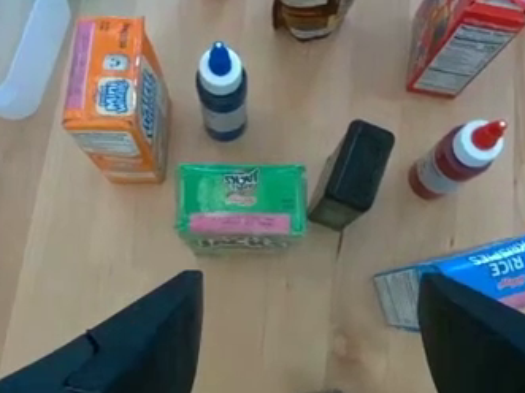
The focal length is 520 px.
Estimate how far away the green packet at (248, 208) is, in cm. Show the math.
True size ≈ 6.9 cm
Opposite edges: (178, 208), (305, 208)
Apparent size = 305 − 178 = 127 px
Depth = focal length × true size ÷ apparent size = 520 × 6.9 ÷ 127 = 28.3 cm
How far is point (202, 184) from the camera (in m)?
0.278
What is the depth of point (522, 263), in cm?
27.0
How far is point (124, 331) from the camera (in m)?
0.075
